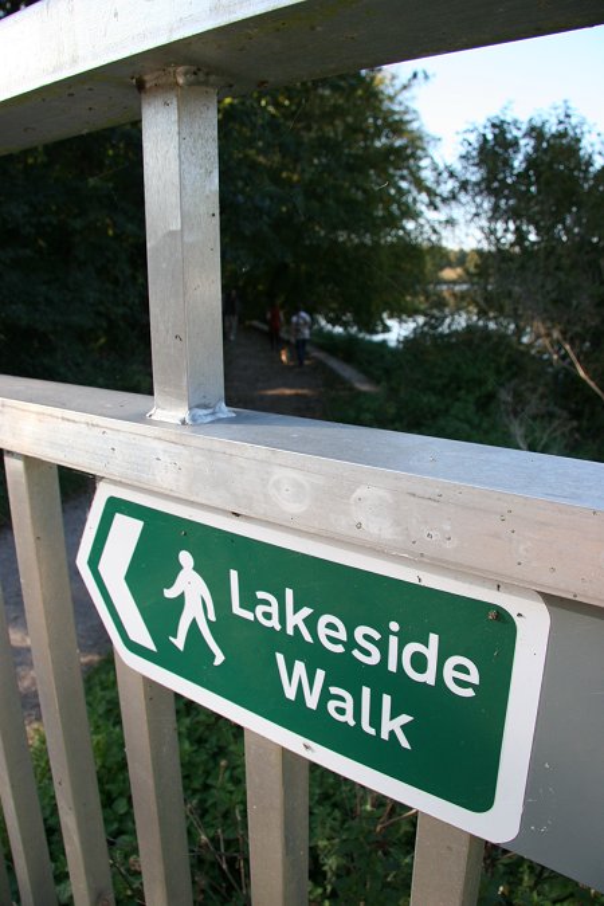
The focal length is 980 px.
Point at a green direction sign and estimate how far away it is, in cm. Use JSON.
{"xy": [328, 648], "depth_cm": 71.7}
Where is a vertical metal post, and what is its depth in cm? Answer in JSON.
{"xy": [183, 242], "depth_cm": 74.0}
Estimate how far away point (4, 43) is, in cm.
79.7
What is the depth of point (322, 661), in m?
0.725
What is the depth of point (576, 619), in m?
0.612
